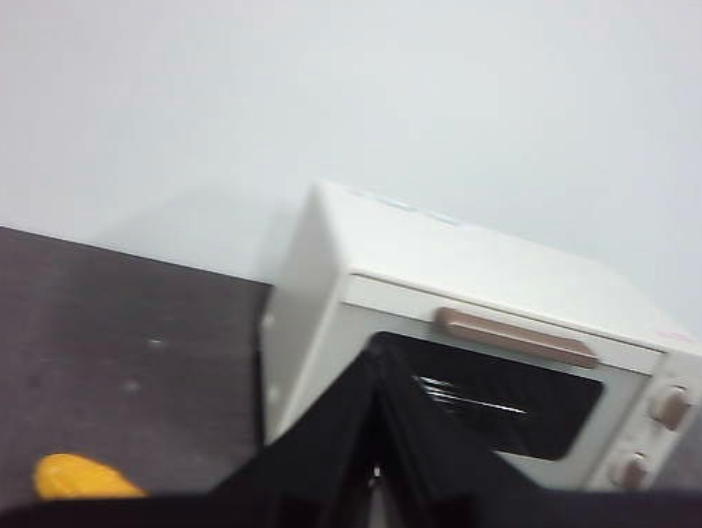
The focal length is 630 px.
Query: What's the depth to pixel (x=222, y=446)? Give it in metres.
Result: The depth at pixel (x=222, y=446) is 0.549 m.
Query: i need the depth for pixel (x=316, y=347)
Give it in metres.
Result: Measured from the camera, pixel (x=316, y=347) is 0.477 m away.
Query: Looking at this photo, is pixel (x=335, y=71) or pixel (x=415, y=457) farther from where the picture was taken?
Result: When pixel (x=335, y=71) and pixel (x=415, y=457) are compared by camera distance, the farther is pixel (x=335, y=71).
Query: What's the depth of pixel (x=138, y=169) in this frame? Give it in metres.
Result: The range from the camera to pixel (x=138, y=169) is 0.760 m.
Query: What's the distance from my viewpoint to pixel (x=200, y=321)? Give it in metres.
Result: Seen from the camera, pixel (x=200, y=321) lies at a depth of 0.723 m.
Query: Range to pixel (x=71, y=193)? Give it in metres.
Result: Judging by eye, pixel (x=71, y=193) is 0.753 m from the camera.
